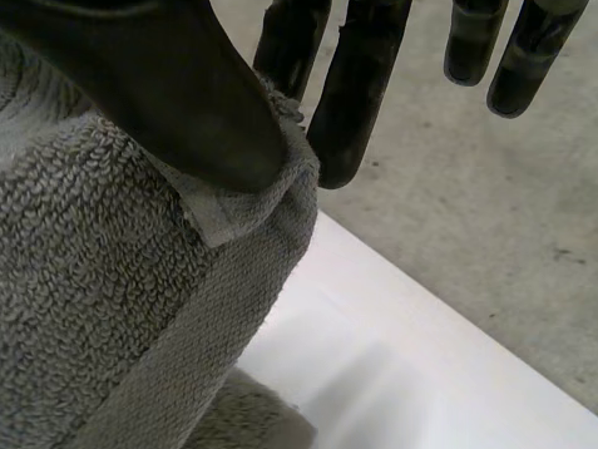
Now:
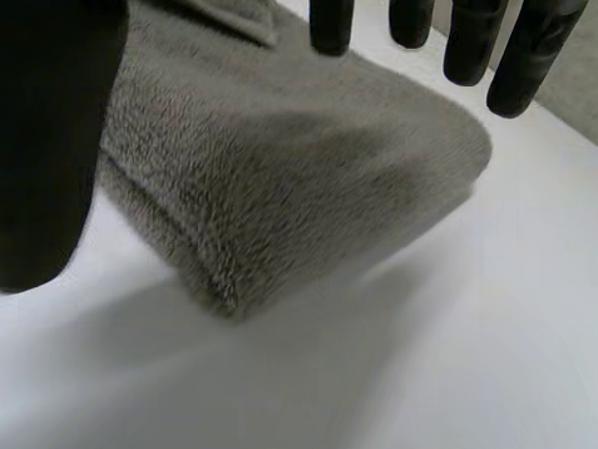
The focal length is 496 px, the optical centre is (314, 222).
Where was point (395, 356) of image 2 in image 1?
out of view
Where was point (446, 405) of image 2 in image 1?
out of view
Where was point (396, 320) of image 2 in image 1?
out of view
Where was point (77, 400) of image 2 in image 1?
out of view
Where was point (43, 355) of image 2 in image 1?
out of view
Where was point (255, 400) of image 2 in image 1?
out of view
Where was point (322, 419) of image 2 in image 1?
out of view
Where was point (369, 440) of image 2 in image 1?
out of view
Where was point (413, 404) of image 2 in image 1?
out of view
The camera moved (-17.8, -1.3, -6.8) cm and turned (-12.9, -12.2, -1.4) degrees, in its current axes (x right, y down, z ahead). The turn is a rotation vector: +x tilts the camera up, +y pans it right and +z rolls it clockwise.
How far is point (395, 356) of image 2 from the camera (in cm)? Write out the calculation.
Same point in image 1: out of view, so can't triangulate
Depth by eye ≈ 23.6 cm
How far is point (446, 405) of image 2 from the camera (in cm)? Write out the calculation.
Same point in image 1: out of view, so can't triangulate
Depth by eye ≈ 22.9 cm
